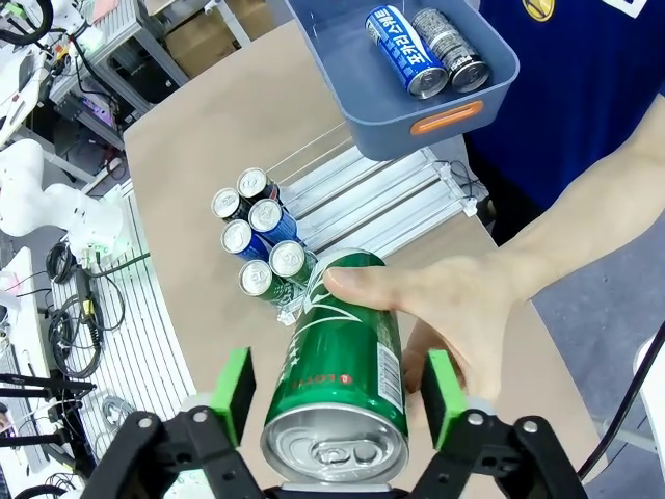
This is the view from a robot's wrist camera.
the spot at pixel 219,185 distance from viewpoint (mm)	749
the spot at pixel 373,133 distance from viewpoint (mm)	341
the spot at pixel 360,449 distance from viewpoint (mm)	141
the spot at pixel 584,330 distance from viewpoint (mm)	1284
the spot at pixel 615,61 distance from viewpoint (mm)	304
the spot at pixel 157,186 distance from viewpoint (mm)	796
